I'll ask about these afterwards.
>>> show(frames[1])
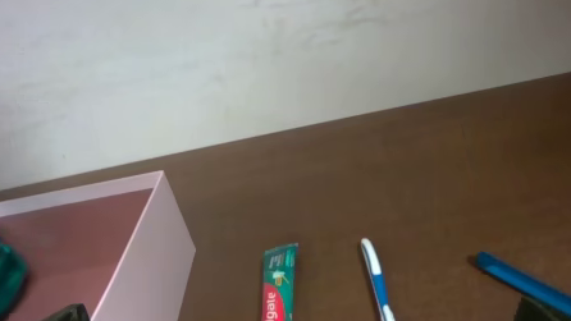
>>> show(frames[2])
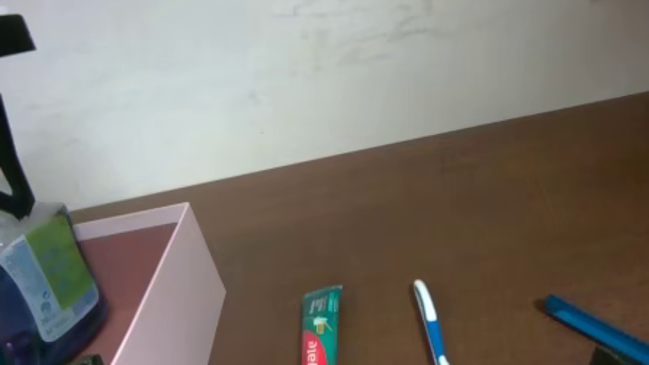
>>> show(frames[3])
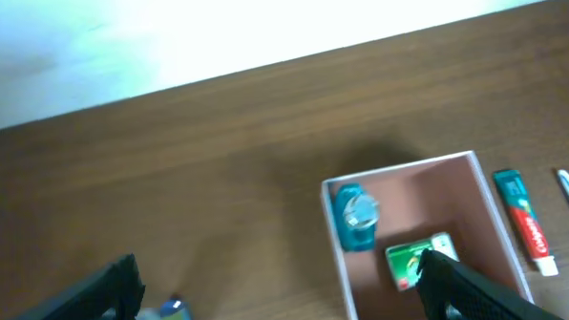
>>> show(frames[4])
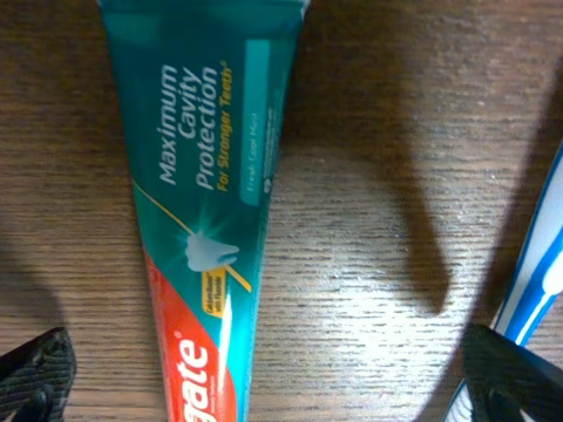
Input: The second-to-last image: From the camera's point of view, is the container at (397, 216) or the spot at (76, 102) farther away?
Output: the spot at (76, 102)
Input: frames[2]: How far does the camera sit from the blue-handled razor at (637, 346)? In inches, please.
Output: 10.5 inches
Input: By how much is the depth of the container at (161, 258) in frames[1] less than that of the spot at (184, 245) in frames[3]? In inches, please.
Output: 6.2 inches
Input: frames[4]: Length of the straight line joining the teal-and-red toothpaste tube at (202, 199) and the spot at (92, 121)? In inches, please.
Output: 1.2 inches
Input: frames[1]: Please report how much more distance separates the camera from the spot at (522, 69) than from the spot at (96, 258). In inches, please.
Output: 7.4 inches
